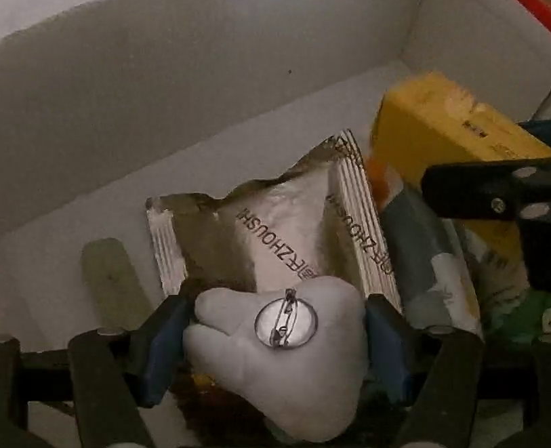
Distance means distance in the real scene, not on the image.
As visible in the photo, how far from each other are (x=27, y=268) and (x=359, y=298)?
17.1 centimetres

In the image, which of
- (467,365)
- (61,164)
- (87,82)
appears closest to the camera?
(467,365)

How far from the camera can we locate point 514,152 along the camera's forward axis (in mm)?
153

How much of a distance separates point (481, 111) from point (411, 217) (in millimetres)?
51

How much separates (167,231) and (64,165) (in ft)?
0.20

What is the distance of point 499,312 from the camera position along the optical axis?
0.597 ft

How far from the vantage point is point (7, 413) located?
0.07 meters

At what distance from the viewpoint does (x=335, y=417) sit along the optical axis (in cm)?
13.0

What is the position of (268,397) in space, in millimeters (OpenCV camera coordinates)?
(-2, 46, 130)

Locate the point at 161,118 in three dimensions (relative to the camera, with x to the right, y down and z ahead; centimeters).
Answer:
(-5.6, -5.2, 24.3)

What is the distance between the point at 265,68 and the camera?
0.26m

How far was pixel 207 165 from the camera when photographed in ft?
0.89

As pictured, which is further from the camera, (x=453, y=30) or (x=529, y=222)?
(x=453, y=30)

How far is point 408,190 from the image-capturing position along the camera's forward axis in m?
0.20

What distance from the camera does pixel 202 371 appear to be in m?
0.14

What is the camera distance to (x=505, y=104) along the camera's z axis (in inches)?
10.30

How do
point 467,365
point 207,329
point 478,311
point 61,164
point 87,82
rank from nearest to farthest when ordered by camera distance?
point 467,365
point 207,329
point 478,311
point 87,82
point 61,164

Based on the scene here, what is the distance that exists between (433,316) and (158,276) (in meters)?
0.13

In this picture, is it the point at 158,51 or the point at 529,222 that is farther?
the point at 158,51

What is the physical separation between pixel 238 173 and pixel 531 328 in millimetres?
166

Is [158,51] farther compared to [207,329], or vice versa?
[158,51]

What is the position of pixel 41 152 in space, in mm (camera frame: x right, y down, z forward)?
(-105, -31, 209)
